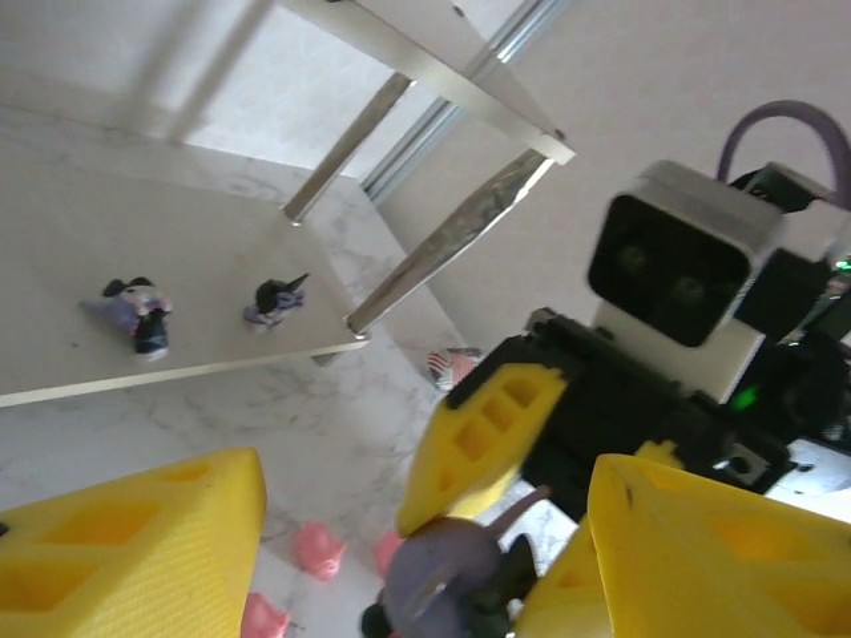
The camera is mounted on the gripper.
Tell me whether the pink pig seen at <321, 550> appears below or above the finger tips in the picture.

In the picture, the pink pig seen at <321, 550> is below the finger tips.

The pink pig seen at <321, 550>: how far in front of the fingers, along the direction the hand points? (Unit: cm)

It's 20.6 centimetres.

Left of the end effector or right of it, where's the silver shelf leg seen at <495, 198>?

Confirmed: right.

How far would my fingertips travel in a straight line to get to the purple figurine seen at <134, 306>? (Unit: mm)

Roughly 325 millimetres.

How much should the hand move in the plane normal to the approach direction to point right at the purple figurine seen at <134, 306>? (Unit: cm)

Go 20.1 centimetres left and 9.4 centimetres down.

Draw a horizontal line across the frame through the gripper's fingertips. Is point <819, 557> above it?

No.

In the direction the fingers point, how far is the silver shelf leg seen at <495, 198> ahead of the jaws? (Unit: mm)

389 millimetres in the pointing direction.

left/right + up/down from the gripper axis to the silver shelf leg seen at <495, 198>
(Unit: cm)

Go 5.6 centimetres right and 6.5 centimetres down.

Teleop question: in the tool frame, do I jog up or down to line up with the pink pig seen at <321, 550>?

Shift down.

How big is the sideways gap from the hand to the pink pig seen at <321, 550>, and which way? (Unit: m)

My estimate is 0.089 metres left.

